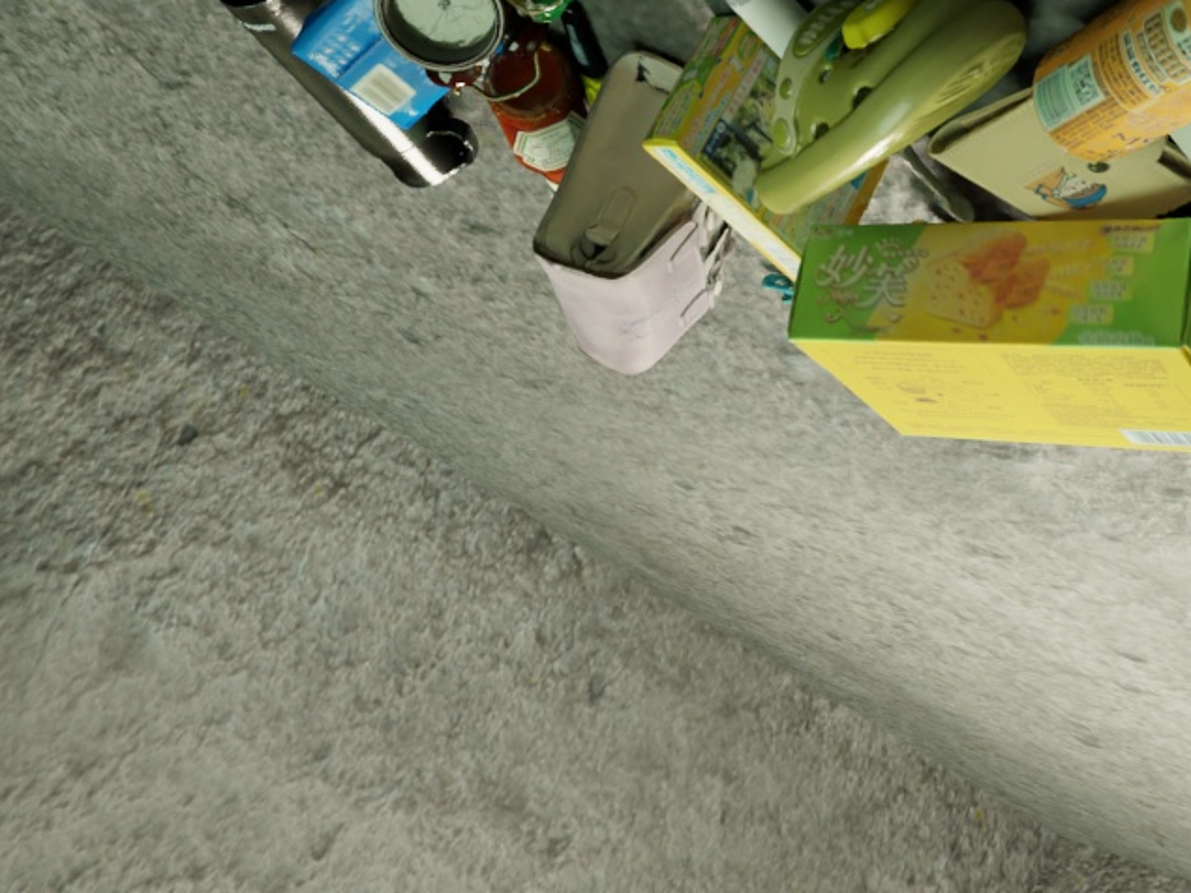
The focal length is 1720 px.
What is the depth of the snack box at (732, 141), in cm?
94.5
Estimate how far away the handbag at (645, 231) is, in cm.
106.8
